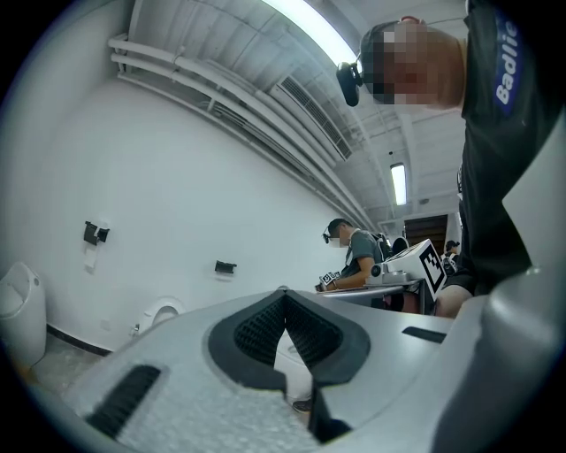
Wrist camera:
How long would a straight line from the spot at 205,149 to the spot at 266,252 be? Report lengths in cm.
130 cm.
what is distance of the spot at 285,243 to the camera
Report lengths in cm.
170 cm.
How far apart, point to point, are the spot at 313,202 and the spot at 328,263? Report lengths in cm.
115 cm.
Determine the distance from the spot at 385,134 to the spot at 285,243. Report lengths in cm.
202 cm.
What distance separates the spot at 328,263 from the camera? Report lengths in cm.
234 cm.
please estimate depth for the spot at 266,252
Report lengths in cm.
150 cm.
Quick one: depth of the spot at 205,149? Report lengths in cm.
116 cm.
